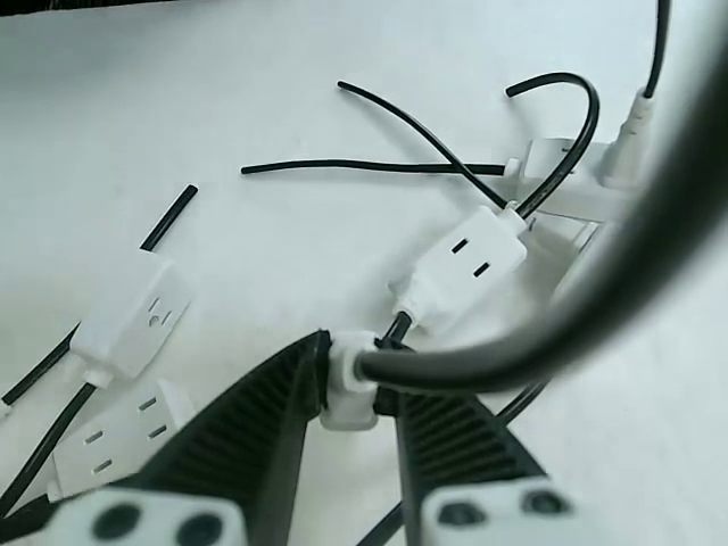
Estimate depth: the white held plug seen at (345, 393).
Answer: Looks like 0.123 metres.
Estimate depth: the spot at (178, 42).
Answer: Looks like 0.328 metres.
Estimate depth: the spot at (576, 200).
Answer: Looks like 0.208 metres.
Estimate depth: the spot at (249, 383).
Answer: Looks like 0.109 metres.
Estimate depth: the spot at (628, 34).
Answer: Looks like 0.268 metres.
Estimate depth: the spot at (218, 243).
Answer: Looks like 0.249 metres.
